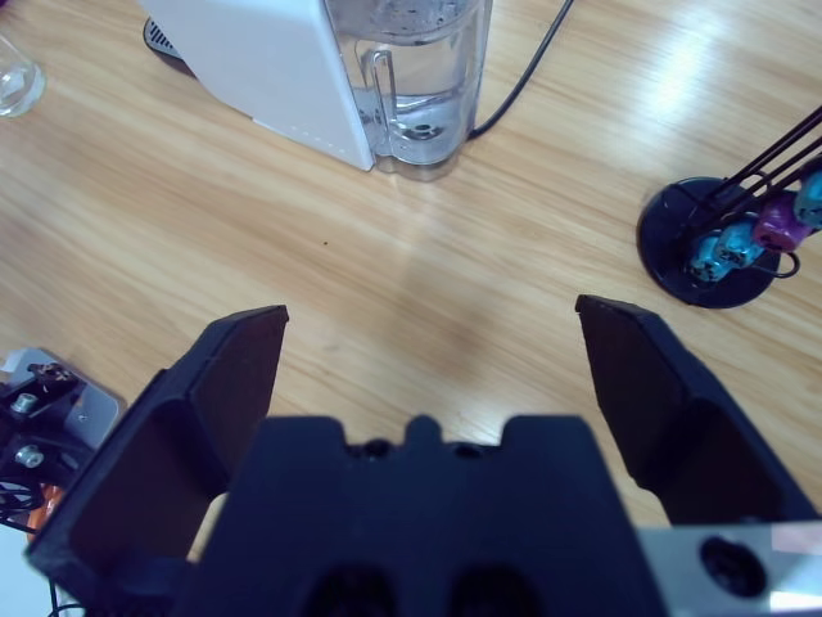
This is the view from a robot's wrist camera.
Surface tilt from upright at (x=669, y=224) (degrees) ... 83
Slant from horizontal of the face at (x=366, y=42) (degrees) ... 83
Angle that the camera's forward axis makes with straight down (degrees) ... 13
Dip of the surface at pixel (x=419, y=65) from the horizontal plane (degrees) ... 83
